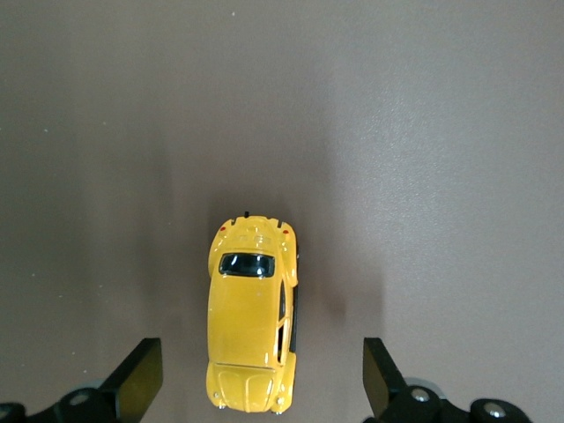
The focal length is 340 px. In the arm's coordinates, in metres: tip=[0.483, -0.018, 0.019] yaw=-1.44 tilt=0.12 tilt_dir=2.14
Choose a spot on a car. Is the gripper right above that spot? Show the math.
Car: at (253, 257)
Going straight down, the gripper lands at: (263, 344)
Gap right in the image ≈ -0.004 m
Gap up in the image ≈ 0.042 m
Image right, in the arm's axes = (cos(yaw), sin(yaw)) = (cos(-1.44), sin(-1.44)) = (0.130, -0.991)
Image up, in the arm's axes = (-sin(yaw), cos(yaw)) = (0.991, 0.130)
Move = gap right · image right + gap up · image up = -0.004 · (0.130, -0.991) + 0.042 · (0.991, 0.130) = (0.041, 0.009) m
Target = tip + move = (0.483, -0.018) + (0.041, 0.009) = (0.524, -0.009) m
Length of the move = √(0.041² + 0.009²) = 0.042 m
Lined up (within 0.02 m)? 0.042 ≥ 0.02, so no
